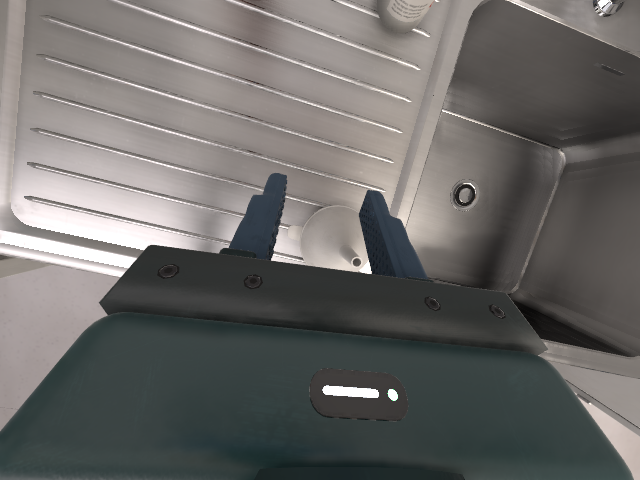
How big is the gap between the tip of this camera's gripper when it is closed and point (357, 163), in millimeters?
221

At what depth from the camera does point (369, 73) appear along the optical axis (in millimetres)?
328

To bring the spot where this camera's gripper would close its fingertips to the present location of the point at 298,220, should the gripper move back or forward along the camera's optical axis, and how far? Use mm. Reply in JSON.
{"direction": "forward", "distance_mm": 201}

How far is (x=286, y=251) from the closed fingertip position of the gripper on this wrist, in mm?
219

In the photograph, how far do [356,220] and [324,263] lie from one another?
7.7cm

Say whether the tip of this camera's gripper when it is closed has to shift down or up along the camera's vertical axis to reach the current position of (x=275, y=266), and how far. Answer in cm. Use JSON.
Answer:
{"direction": "down", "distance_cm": 3.6}

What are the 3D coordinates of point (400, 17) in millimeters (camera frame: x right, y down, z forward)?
(102, -283, 293)

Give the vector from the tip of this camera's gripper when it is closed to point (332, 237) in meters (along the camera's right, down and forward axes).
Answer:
(0.013, 0.025, 0.152)

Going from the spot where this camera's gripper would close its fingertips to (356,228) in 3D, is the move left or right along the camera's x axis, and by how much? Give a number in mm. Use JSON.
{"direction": "right", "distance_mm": 47}

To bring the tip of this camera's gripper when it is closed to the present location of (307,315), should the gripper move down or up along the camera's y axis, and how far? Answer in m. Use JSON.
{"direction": "down", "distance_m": 0.047}

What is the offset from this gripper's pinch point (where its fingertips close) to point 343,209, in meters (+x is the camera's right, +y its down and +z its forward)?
(0.031, -0.016, 0.190)

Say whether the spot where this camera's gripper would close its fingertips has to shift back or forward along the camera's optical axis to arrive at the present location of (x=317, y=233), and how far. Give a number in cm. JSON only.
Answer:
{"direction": "forward", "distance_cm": 17.2}

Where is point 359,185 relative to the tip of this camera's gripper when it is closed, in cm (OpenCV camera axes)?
(5.7, -5.4, 20.0)

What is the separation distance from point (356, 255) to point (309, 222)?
0.395 ft

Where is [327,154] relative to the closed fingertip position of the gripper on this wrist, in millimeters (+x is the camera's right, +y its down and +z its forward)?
(8, -97, 190)

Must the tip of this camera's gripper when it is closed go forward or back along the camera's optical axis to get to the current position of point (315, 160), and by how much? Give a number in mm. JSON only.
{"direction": "forward", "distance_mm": 190}

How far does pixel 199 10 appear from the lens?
297 mm

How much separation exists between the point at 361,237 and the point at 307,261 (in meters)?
0.090

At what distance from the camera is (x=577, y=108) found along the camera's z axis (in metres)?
0.496

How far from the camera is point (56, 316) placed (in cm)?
119.5
